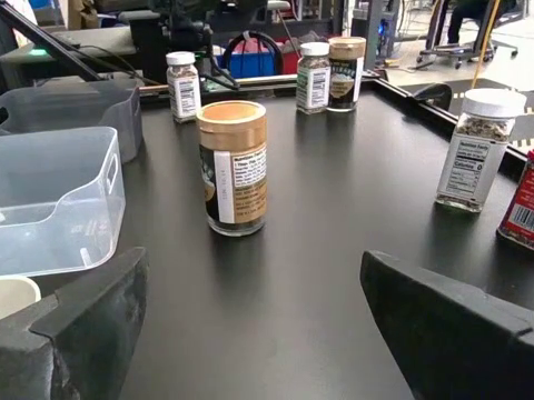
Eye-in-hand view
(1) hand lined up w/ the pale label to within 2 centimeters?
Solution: No.
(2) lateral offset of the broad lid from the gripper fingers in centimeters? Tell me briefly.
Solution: 0.8 centimeters left or so.
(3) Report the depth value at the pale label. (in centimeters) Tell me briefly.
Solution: About 30.6 centimeters from the camera.
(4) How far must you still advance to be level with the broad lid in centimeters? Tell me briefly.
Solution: Around 20.1 centimeters forward.
